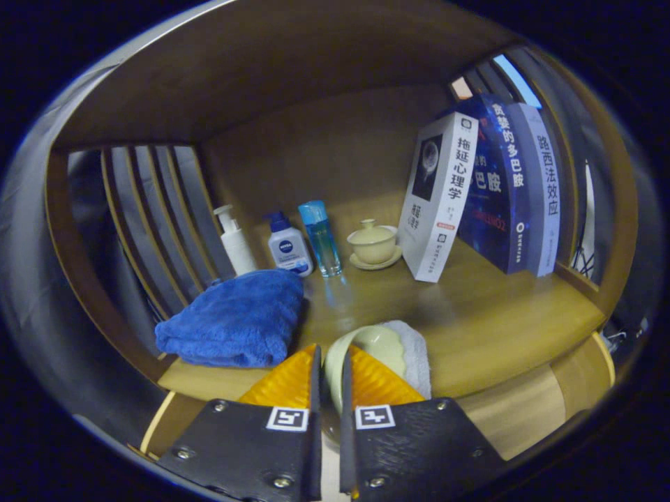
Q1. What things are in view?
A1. Books, bottles, blue towel, lidded cup, bowl, gripper

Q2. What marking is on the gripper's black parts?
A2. Each black part has a square black-and-white coded marker.

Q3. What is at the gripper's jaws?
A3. A pale, rounded bowl is at the gripper's jaws.

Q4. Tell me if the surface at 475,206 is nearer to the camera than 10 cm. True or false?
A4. False

